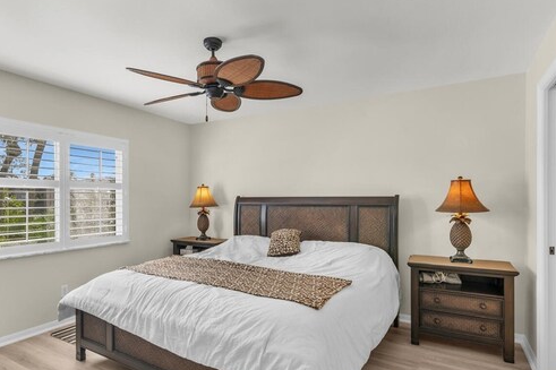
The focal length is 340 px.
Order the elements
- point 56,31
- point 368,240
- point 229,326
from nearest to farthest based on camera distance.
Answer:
1. point 229,326
2. point 56,31
3. point 368,240

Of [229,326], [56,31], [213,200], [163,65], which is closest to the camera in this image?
[229,326]

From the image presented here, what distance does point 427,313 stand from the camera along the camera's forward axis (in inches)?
120

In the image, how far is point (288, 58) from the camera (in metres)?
2.84

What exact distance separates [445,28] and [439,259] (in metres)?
1.95

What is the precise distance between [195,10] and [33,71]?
1.89 metres

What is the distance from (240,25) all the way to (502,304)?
292cm

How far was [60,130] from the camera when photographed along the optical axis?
3.34 m

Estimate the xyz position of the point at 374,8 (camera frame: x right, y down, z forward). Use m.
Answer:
(0.57, -1.07, 2.19)

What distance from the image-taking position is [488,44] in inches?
107

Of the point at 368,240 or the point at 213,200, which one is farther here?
the point at 213,200

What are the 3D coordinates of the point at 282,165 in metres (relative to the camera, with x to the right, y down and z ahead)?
(0.04, -0.23, 4.35)

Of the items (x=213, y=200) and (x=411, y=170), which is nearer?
(x=411, y=170)

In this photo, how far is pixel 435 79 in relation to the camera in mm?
3430

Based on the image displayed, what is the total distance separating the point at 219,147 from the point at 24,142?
93.1 inches

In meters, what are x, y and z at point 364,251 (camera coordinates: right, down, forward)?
(0.81, 0.64, 3.27)

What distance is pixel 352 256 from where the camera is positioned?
3220 mm

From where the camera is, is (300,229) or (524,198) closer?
(524,198)

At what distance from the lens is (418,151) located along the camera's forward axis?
12.0 ft

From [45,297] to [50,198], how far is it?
3.23ft

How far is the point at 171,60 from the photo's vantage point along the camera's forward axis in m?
2.81

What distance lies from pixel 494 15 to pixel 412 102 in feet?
4.59

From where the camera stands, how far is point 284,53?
9.03 ft
